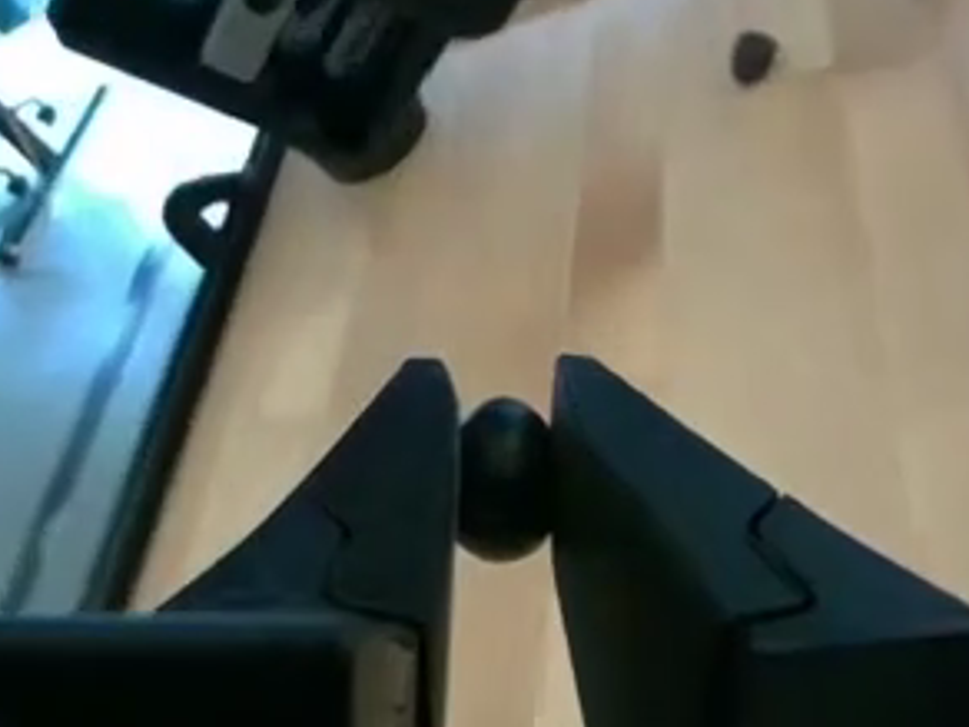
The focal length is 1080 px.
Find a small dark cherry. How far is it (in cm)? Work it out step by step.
Position in the image: (499, 473)
Edge pixels: (506, 400), (506, 559)
Size in pixels = 559 - 400 = 159 px
Actual size ~ 1.4 cm
Depth = focal length * actual size / size in pixels = 1080 * 1.4 / 159 = 9.5 cm
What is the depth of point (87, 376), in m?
2.493
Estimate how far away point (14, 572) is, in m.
2.145
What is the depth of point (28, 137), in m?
3.394
